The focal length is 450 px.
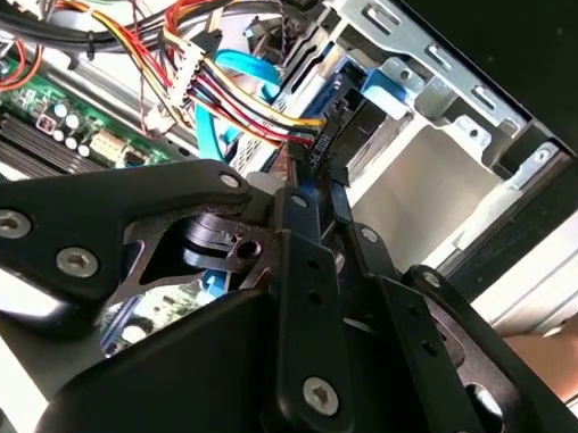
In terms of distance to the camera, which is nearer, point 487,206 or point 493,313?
point 487,206

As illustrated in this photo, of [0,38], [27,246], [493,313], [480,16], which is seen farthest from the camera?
[493,313]

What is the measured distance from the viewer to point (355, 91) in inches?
6.48

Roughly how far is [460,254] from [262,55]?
0.174 metres

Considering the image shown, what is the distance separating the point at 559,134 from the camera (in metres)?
0.155

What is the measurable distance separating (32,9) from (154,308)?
24.5 centimetres

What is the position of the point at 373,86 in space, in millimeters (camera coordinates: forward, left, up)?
(154, -29, 45)

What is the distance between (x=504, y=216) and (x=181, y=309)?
0.289 metres

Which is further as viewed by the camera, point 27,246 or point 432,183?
point 432,183

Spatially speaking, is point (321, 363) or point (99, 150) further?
point (99, 150)

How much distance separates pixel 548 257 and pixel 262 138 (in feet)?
1.134

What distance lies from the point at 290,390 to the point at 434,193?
0.649 feet

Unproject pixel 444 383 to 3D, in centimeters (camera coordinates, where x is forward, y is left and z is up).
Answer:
(7.9, -2.7, -2.9)

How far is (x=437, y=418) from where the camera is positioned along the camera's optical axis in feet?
0.233

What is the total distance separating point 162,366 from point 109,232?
0.026 m

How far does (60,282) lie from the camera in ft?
0.213

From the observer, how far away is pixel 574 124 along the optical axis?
0.503 ft

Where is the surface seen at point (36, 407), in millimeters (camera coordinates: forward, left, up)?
(62, 35, -27)

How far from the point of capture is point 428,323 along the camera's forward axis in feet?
0.306

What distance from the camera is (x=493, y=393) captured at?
99 mm

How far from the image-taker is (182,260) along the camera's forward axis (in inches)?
4.30

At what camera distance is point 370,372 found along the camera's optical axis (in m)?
0.083

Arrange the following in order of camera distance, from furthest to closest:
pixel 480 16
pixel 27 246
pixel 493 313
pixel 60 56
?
1. pixel 493 313
2. pixel 60 56
3. pixel 480 16
4. pixel 27 246
